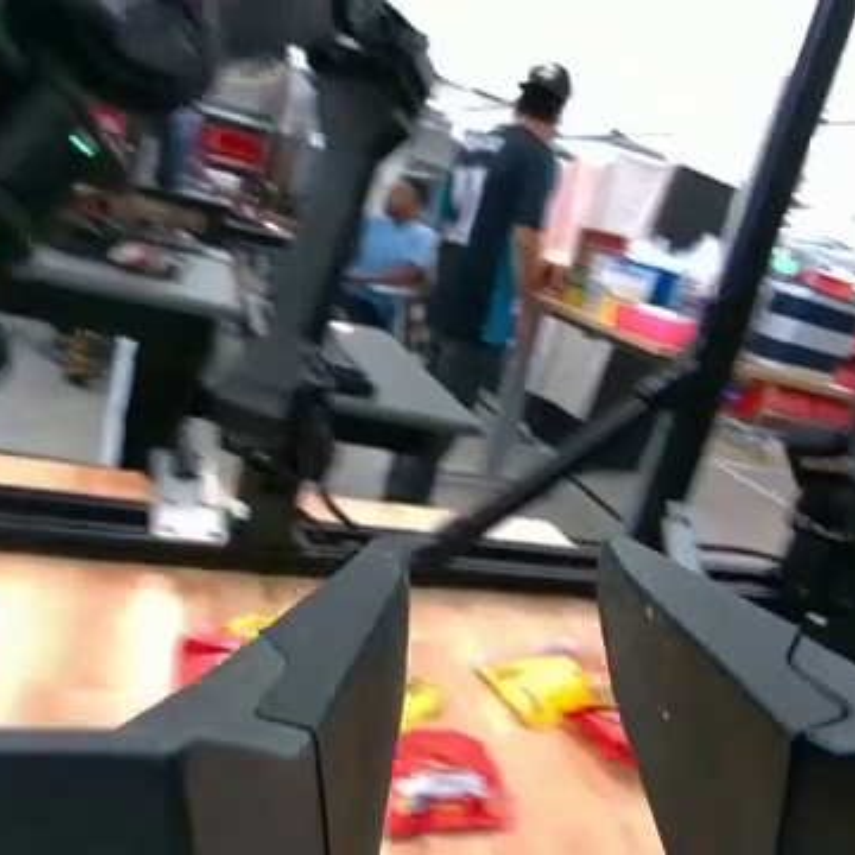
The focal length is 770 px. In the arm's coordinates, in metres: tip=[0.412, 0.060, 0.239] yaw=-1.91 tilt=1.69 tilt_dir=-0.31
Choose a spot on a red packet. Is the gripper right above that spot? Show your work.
Red packet: at (447, 799)
Spot straight below the gripper: below the image
Error right in the image ≈ 0.047 m
Error up in the image ≈ 0.250 m
Image right, in the arm's axes = (cos(yaw), sin(yaw)) = (cos(-1.91), sin(-1.91)) = (-0.333, -0.943)
Image up, in the arm's axes = (-sin(yaw), cos(yaw)) = (0.943, -0.333)
Move = error right × image right + error up × image up = 0.047 × (-0.333, -0.943) + 0.250 × (0.943, -0.333) = (0.220, -0.128) m
New position = tip + move = (0.412, 0.060) + (0.220, -0.128) = (0.632, -0.068) m
Distance to move = √(0.220² + (-0.128)²) = 0.255 m
Lined up (within 0.02 m)? 0.255 ≥ 0.02, so no
